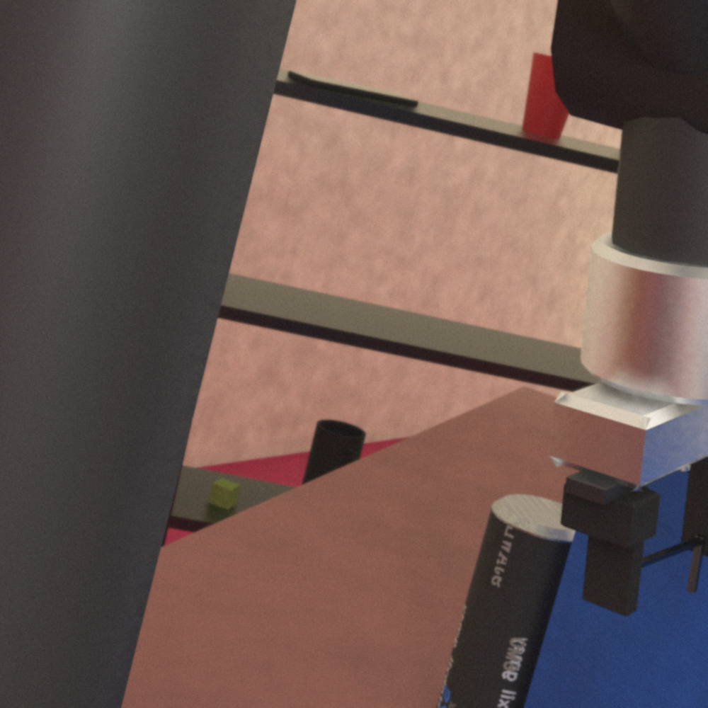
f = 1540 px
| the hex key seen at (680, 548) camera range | 55.8 centimeters |
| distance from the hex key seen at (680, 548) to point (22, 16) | 39.5 centimeters |
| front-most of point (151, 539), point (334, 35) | point (151, 539) |
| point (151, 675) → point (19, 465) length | 58.5 centimeters |
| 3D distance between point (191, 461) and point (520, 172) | 140.6 centimeters |
